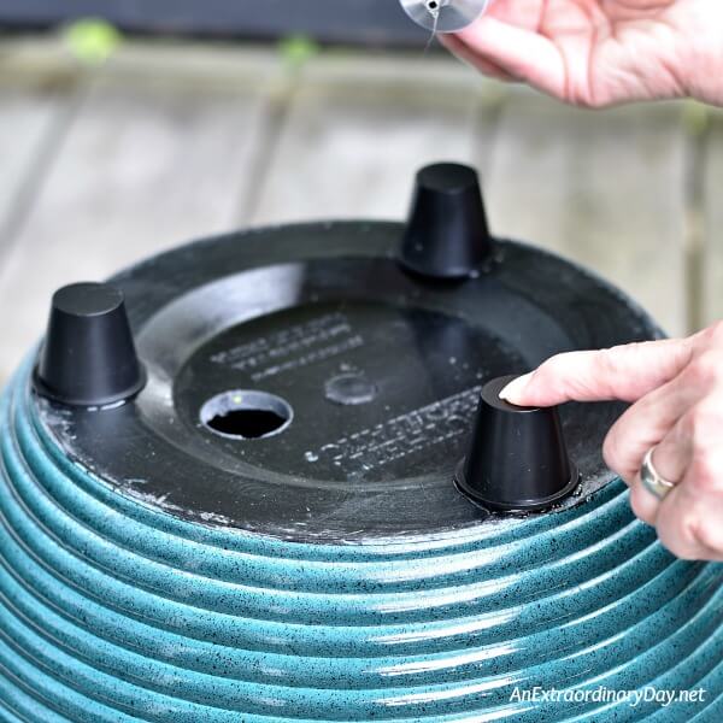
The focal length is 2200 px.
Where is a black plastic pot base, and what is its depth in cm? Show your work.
Location: (335, 381)
Edges: (41, 419), (658, 333)
Size in pixels = sqrt((658 - 41)^2 + (419 - 333)^2) = 623 px
Physical size ≈ 25.0 cm
Distance from the camera = focal length * physical size / size in pixels = 2200 * 25.0 / 623 = 88.3 cm
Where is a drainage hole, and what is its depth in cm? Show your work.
Location: (246, 415)
Edges: (200, 415), (293, 415)
Size in pixels = 293 - 200 = 93 px
Physical size ≈ 3.7 cm
Distance from the camera = focal length * physical size / size in pixels = 2200 * 3.7 / 93 = 87.5 cm
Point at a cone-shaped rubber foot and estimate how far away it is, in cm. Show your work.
Location: (516, 456)
Edges: (485, 386), (540, 509)
Size in pixels = sqrt((540 - 485)^2 + (509 - 386)^2) = 135 px
Physical size ≈ 4.7 cm
Distance from the camera = focal length * physical size / size in pixels = 2200 * 4.7 / 135 = 76.6 cm
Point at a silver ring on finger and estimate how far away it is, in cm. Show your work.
Location: (654, 477)
Edges: (645, 456), (664, 498)
Size in pixels = sqrt((664 - 645)^2 + (498 - 456)^2) = 46 px
Physical size ≈ 1.5 cm
Distance from the camera = focal length * physical size / size in pixels = 2200 * 1.5 / 46 = 71.7 cm
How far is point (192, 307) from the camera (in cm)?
91.5
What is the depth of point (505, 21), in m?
0.90
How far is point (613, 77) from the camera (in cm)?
88.4
